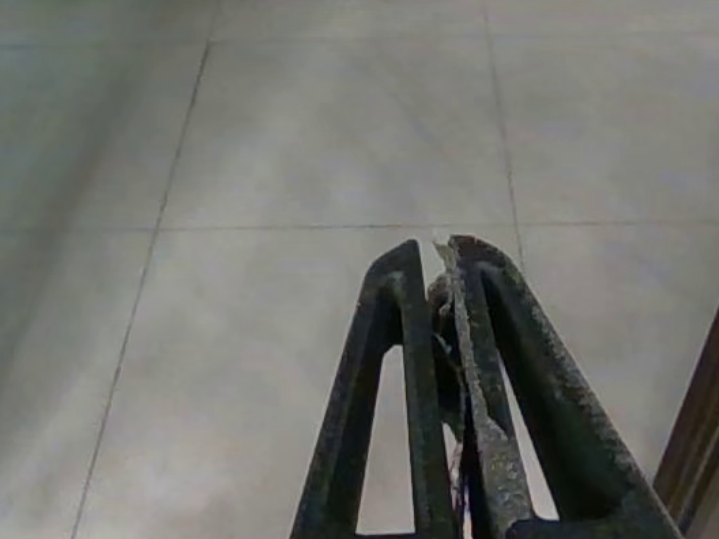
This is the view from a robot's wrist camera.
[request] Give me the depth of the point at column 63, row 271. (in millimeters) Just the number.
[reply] 1431
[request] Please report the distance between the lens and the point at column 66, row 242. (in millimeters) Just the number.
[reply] 1475
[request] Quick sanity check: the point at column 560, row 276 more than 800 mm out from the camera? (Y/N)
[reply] Y
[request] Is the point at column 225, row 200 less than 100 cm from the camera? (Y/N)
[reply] N
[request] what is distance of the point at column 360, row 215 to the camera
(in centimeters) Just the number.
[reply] 149.1
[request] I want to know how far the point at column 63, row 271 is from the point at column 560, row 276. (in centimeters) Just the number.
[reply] 80.0
